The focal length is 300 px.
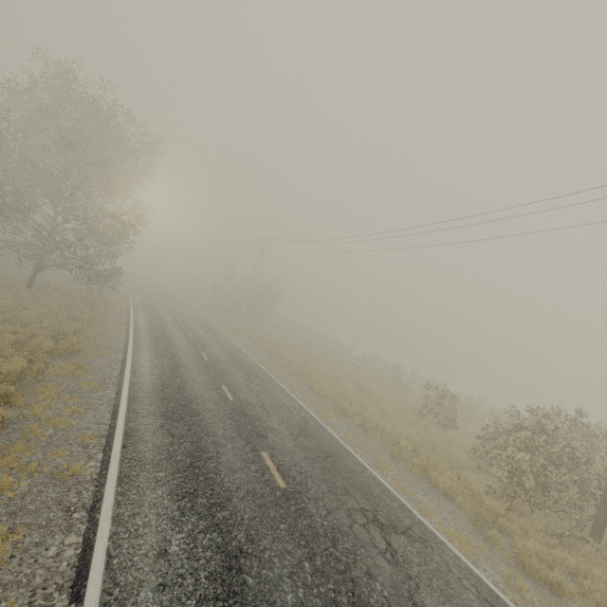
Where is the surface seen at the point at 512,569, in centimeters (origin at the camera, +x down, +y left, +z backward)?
(628, -493, -716)

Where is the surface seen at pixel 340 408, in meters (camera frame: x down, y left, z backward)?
(5.20, -1.86, -15.05)

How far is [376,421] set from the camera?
14.3 meters

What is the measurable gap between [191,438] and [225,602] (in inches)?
174

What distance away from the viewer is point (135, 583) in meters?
4.28

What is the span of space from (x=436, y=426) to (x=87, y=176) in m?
24.2

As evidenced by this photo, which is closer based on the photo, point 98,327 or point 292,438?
point 292,438

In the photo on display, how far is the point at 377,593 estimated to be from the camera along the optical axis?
5.18 m

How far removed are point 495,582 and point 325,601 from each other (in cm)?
448

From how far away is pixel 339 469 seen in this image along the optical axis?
29.6ft

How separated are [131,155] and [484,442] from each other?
26.8 metres

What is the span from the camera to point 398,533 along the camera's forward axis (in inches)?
274

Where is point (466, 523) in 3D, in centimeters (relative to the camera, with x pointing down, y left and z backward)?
(625, -463, -864)

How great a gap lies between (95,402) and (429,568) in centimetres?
959

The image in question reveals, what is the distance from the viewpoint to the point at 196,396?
36.2 ft

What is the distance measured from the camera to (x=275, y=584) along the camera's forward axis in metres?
4.80

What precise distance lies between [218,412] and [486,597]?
8.06 metres

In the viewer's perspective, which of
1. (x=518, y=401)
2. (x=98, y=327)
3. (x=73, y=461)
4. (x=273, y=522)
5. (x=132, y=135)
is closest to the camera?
(x=273, y=522)

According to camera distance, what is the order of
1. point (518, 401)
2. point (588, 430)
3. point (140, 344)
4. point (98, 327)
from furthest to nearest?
point (518, 401)
point (98, 327)
point (140, 344)
point (588, 430)

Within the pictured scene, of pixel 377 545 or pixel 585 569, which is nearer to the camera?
pixel 377 545

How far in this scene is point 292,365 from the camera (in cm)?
2145

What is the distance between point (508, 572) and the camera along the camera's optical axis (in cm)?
689

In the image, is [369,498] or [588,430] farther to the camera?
[588,430]
